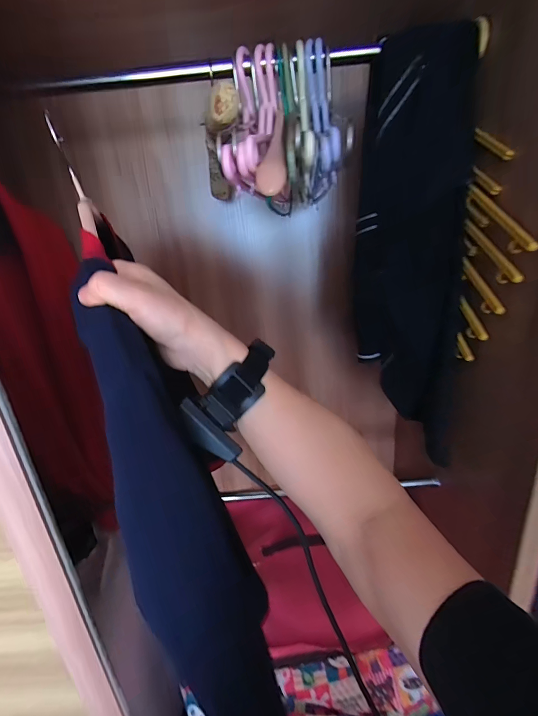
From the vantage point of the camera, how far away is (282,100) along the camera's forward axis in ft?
1.659

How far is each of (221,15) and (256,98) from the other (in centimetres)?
13.5

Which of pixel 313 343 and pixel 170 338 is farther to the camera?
pixel 313 343

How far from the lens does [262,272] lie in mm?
852

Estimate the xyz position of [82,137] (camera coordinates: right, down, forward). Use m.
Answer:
(-0.402, -0.476, 0.731)

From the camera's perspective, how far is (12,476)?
1.138 feet

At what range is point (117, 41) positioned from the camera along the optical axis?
0.520 m

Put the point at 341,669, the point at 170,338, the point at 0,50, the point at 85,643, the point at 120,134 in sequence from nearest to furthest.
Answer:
the point at 170,338 → the point at 85,643 → the point at 0,50 → the point at 341,669 → the point at 120,134

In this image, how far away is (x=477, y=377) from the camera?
540mm

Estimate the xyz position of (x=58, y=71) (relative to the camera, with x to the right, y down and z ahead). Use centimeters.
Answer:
(-32.9, -44.8, 53.0)

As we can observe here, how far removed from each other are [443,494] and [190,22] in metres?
0.965

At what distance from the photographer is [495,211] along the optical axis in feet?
1.488

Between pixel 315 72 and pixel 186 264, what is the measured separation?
47.1 centimetres

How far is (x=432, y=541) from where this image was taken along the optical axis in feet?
0.828

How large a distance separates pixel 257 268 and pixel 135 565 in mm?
708

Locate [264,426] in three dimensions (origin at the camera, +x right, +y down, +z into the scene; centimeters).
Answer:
(-0.3, 5.6, 27.7)

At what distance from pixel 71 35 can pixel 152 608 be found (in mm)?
745

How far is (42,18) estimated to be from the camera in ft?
1.585

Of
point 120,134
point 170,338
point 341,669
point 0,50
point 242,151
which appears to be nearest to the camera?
point 170,338

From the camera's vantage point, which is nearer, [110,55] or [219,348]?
[219,348]

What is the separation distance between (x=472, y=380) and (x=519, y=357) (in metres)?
0.097

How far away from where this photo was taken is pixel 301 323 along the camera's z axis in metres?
0.878

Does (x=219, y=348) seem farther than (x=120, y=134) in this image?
No
